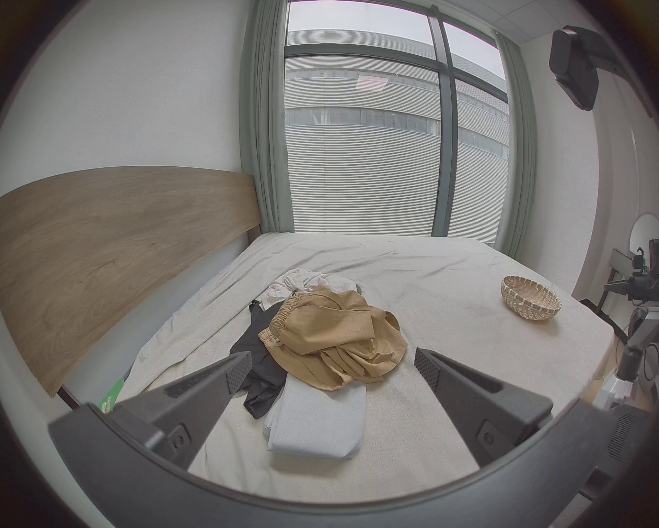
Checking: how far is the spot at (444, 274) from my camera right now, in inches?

Around 29.4 in

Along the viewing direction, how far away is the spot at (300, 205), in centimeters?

Around 145.2 cm

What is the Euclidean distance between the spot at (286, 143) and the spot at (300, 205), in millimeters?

Around 507 mm

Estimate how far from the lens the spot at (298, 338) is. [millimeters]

Around 314 mm

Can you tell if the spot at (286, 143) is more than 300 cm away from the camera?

No

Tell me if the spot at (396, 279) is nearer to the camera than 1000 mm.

Yes

